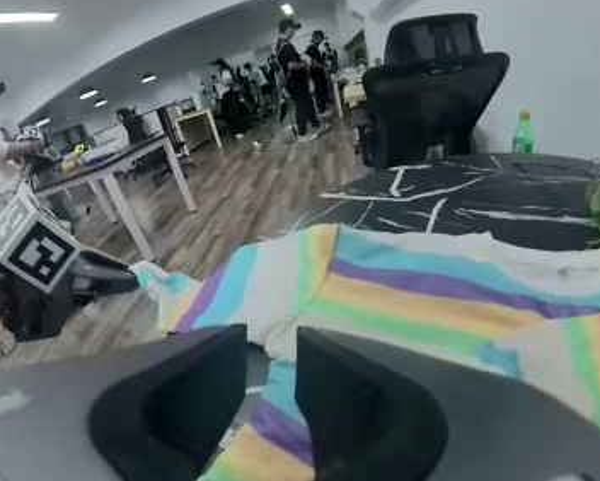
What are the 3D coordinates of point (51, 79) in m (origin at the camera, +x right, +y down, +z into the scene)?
(-4.678, -2.875, 2.974)

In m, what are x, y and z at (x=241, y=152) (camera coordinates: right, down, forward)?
(-0.867, -1.293, 3.583)

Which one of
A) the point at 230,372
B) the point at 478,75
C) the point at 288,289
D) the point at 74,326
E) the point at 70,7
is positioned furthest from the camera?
the point at 70,7

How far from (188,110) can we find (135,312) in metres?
3.969

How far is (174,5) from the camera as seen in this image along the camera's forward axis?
8.411ft

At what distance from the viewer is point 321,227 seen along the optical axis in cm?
31.0

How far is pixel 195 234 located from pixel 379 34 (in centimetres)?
322.3

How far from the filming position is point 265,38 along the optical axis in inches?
142.67

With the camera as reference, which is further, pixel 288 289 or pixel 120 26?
pixel 120 26

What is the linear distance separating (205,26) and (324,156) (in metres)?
3.320

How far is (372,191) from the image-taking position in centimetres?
40.7

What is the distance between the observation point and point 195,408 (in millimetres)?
74

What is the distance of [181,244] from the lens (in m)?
1.810

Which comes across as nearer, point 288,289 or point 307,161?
point 288,289

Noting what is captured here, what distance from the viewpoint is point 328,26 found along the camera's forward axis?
138.63 inches

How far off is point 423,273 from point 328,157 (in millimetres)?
2579

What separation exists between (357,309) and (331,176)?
213.4 centimetres

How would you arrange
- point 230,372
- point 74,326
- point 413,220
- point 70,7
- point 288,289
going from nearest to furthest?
point 230,372, point 288,289, point 413,220, point 74,326, point 70,7

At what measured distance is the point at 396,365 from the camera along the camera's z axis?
7.0 centimetres

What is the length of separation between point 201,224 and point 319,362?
2.087 m

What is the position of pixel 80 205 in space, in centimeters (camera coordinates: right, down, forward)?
(-319.3, -41.0, 299.3)

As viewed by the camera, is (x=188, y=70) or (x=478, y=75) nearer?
(x=478, y=75)

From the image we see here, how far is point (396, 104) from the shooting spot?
2.670 feet
